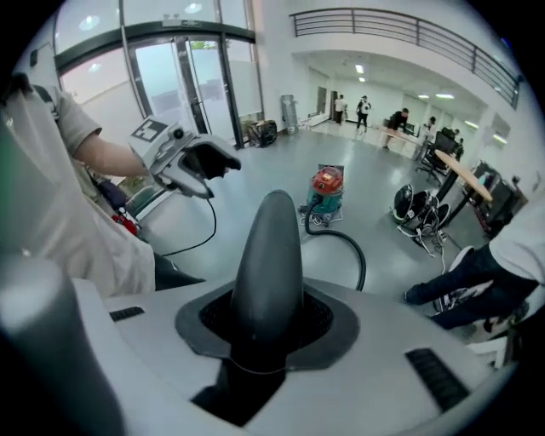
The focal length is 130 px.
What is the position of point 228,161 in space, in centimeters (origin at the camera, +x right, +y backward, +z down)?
(-6.8, -20.5, -8.9)

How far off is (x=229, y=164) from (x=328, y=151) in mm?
2940

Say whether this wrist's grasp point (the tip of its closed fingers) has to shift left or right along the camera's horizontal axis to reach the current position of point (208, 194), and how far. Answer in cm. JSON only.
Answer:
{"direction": "left", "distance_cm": 7.6}

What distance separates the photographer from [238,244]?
1.188 m

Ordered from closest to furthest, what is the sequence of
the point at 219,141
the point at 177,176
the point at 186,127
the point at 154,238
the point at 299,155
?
the point at 177,176 < the point at 219,141 < the point at 154,238 < the point at 186,127 < the point at 299,155

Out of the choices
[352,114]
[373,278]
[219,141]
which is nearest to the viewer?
[219,141]

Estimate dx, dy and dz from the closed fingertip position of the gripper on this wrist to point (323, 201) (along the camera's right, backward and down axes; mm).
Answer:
(491, -981, -162)

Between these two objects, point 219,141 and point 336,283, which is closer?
point 219,141

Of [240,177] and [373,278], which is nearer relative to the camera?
[373,278]

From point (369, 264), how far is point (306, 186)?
46.46 inches

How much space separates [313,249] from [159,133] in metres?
1.168

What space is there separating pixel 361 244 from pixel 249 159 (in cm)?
232.5

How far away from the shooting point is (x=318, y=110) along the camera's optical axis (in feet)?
17.329

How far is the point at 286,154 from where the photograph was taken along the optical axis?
2.448 m

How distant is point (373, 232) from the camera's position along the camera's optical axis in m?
1.089

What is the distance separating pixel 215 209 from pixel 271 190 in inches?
29.84

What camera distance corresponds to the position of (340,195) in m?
1.037

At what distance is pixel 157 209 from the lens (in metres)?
1.711

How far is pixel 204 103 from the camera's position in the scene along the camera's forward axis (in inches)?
68.49

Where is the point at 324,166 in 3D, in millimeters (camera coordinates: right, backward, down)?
(570, -1220, -486)

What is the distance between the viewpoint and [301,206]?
1.311 meters

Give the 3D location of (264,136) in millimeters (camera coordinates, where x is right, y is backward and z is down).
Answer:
(-96, -2693, -1767)

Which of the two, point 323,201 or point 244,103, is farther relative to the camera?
point 244,103

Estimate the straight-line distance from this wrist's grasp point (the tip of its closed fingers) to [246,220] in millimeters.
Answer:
1288

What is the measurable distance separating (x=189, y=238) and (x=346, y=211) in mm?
1768

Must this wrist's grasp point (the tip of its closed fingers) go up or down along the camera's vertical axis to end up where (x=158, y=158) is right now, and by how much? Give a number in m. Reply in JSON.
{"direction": "up", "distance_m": 0.142}

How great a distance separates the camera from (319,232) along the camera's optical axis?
3.739ft
